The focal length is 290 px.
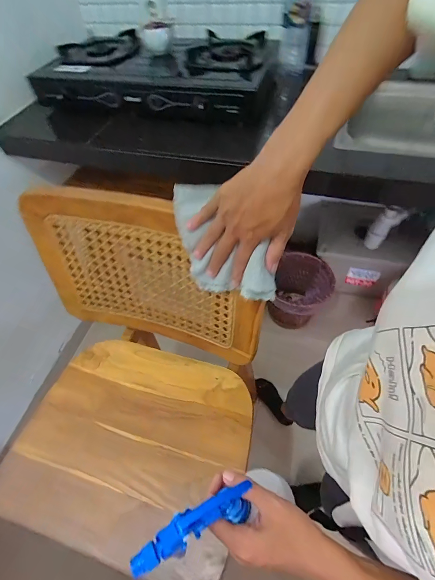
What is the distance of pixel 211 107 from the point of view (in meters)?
0.724

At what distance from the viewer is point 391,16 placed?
0.216m

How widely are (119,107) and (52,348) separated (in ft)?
2.622

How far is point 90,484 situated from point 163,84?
2.972 ft

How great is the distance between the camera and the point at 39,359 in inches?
38.10

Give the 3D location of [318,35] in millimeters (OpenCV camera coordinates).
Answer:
(321, -809, 908)

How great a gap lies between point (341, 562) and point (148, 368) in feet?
1.570

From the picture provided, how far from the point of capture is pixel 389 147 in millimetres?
920

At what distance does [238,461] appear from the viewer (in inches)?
20.10

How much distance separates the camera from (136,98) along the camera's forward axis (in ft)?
2.514

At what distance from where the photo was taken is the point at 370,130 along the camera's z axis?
34.22 inches

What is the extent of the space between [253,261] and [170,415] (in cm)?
40.7

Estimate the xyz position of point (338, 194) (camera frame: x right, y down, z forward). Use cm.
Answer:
(27.4, -21.7, 64.7)

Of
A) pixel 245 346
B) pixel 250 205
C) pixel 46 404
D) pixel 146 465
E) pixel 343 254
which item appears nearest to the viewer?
pixel 250 205

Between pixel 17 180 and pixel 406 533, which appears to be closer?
pixel 406 533

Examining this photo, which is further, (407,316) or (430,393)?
(407,316)

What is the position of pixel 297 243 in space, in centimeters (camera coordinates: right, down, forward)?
(44.2, -25.7, 157.7)

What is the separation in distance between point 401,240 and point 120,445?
112.0 centimetres

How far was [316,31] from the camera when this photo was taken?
2.935 feet

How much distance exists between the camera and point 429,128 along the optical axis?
2.995ft

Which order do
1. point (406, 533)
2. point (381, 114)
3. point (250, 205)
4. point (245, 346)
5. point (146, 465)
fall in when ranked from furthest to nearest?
point (381, 114) > point (146, 465) > point (245, 346) > point (250, 205) > point (406, 533)

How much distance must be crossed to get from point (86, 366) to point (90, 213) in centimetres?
38.1

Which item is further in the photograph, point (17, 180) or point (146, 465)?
point (17, 180)
